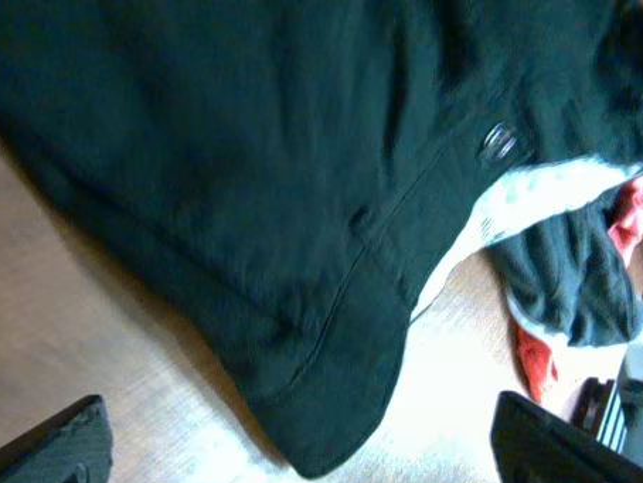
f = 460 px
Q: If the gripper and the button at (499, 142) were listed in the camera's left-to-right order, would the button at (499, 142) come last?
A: yes
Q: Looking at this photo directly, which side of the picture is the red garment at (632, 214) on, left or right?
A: right
